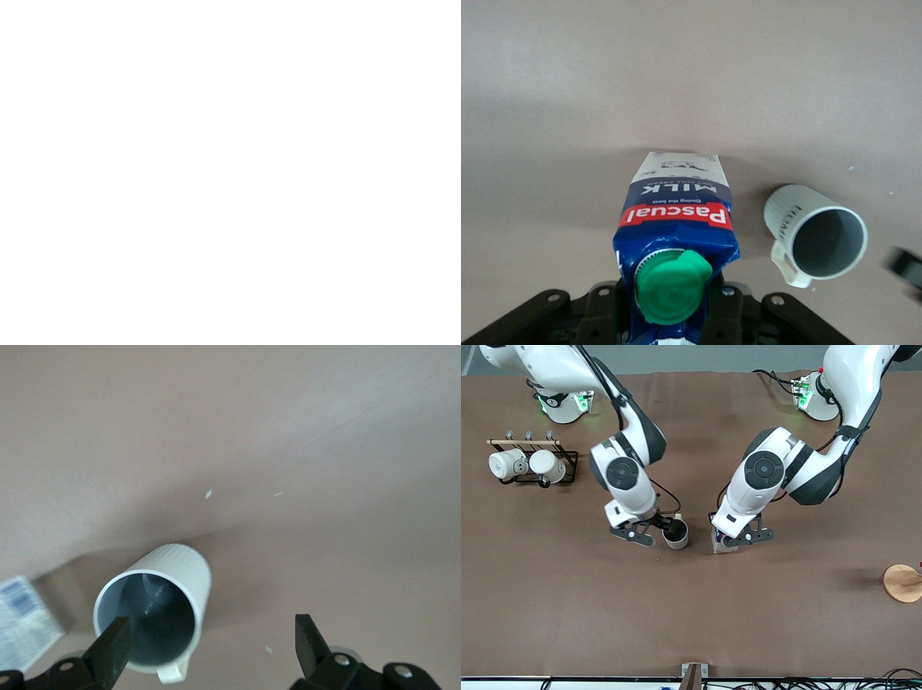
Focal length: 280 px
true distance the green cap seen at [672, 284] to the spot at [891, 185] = 37.9cm
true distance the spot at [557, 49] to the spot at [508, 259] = 27.6cm
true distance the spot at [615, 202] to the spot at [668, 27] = 22.1cm
